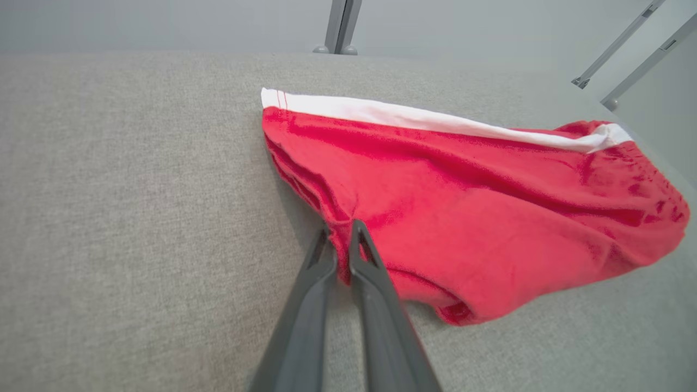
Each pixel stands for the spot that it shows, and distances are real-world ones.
point (75, 311) distance from point (172, 146) ... 4.0 in
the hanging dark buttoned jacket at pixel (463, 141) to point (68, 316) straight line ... not in view
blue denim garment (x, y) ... not found
garment pixel ... (463, 201)
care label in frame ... false
